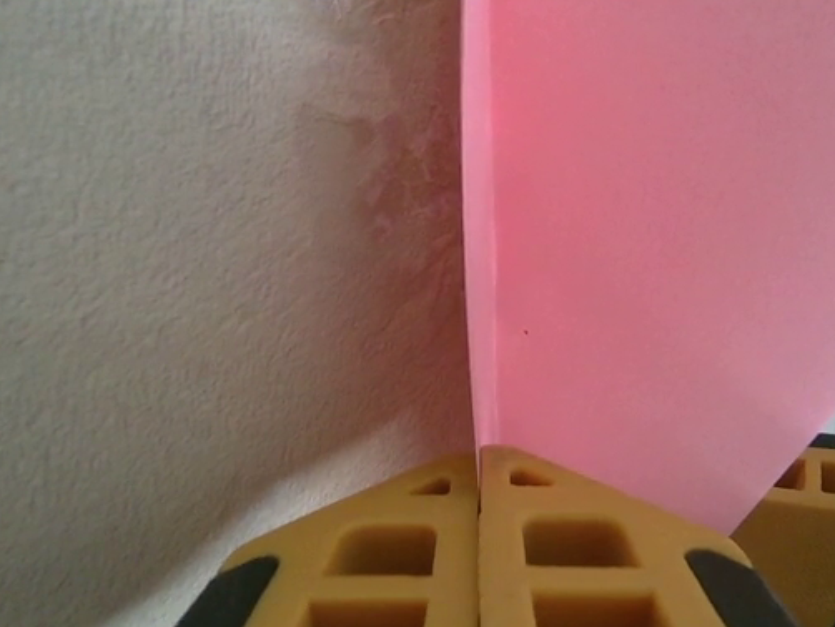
The forward offset of the paper at (737, 145) from the gripper's fingertips along the approach axis is 1.6 inches.
To bring the tool in line with the paper at (737, 145), nudge it right.
For the jaws to point directly at the paper at (737, 145), the camera frame direction is up.
